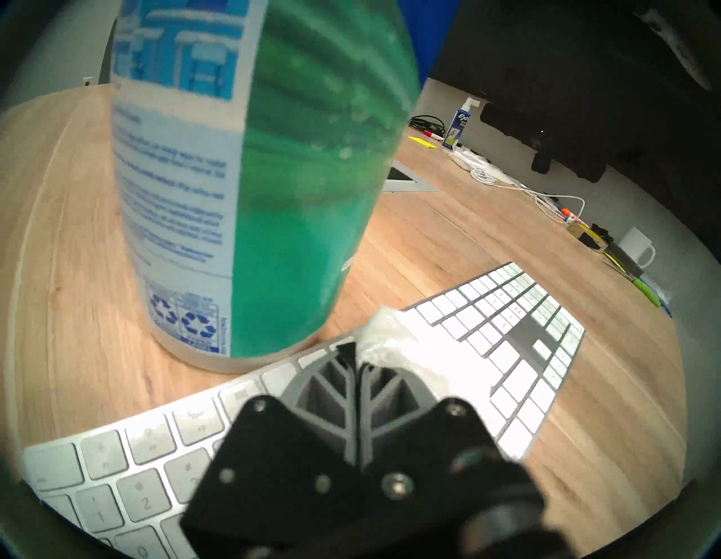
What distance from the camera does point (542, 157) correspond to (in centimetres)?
88.0

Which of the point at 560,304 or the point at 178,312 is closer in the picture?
the point at 178,312

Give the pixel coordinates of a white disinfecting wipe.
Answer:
(394, 348)

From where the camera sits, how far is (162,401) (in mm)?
104

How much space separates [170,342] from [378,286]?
0.143 meters

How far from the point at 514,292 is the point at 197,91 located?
291 mm

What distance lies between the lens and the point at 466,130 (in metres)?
1.128

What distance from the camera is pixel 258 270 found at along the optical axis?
0.086 meters

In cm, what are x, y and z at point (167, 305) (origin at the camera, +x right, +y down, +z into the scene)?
(-7.0, 1.1, 9.4)

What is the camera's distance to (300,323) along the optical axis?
118 mm

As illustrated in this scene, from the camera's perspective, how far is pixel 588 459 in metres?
0.147

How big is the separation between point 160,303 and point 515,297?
280 mm

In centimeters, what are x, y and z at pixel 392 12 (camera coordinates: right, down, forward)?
(0.7, -5.9, 5.1)

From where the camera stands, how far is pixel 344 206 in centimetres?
8.6

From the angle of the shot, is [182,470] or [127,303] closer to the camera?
[182,470]

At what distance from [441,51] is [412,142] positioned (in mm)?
589

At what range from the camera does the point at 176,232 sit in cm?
7.3

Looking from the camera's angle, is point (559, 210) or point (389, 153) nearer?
point (389, 153)
